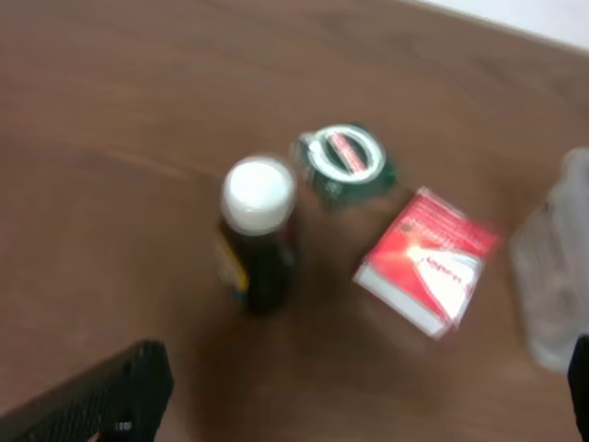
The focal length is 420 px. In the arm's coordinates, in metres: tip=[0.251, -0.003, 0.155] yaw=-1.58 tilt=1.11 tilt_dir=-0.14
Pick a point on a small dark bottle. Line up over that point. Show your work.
Small dark bottle: pixel (257, 235)
Going straight down, the gripper lands: below the image
Error right in the image ≈ -0.028 m
Error up in the image ≈ 0.076 m
Image right, in the arm's axes = (cos(yaw), sin(yaw)) = (cos(-1.58), sin(-1.58)) = (-0.009, -1.000)
Image up, in the arm's axes = (-sin(yaw), cos(yaw)) = (1.000, -0.009)
Move = error right × image right + error up × image up = -0.028 × (-0.009, -1.000) + 0.076 × (1.000, -0.009) = (0.076, 0.027) m
Goal = tip + move = (0.251, -0.003) + (0.076, 0.027) = (0.327, 0.024) m
Length of the move = √(0.076² + 0.027²) = 0.081 m
Already lined up (within 0.02 m)? 0.081 ≥ 0.02, so no
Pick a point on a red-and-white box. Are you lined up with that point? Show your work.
Red-and-white box: pixel (428, 257)
Going straight down, the gripper lands: below the image
Error right in the image ≈ 0.083 m
Error up in the image ≈ 0.113 m
Image right, in the arm's axes = (cos(yaw), sin(yaw)) = (cos(-1.58), sin(-1.58)) = (-0.009, -1.000)
Image up, in the arm's axes = (-sin(yaw), cos(yaw)) = (1.000, -0.009)
Move = error right × image right + error up × image up = 0.083 × (-0.009, -1.000) + 0.113 × (1.000, -0.009) = (0.112, -0.084) m
Goal = tip + move = (0.251, -0.003) + (0.112, -0.084) = (0.363, -0.087) m
Length of the move = √(0.112² + (-0.084)²) = 0.140 m
Lined up (within 0.02 m)? 0.140 ≥ 0.02, so no
